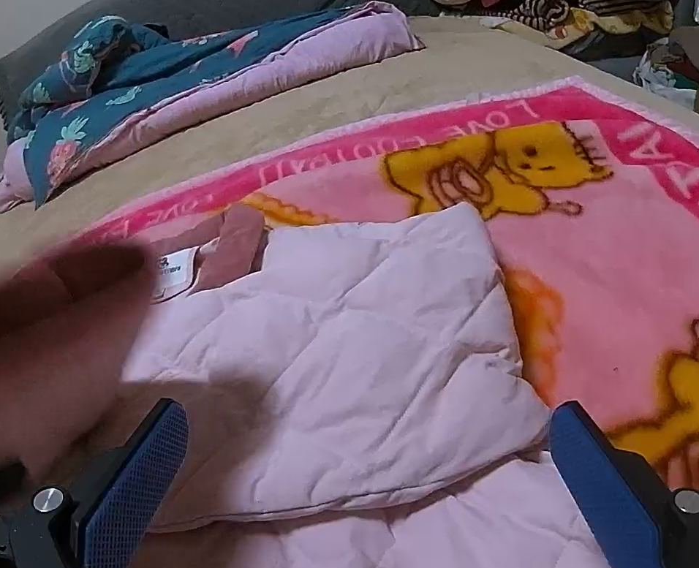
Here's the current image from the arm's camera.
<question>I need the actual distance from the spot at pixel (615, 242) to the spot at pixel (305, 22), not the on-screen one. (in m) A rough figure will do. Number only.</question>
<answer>1.12</answer>
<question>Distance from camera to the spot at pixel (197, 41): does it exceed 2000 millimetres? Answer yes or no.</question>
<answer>no</answer>
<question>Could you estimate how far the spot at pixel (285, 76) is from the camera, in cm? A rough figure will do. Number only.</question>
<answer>104</answer>
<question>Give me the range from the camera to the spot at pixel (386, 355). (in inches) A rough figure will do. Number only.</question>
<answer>8</answer>
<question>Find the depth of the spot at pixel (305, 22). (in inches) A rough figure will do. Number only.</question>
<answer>43</answer>
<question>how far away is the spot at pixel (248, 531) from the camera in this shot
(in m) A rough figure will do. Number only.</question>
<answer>0.18</answer>
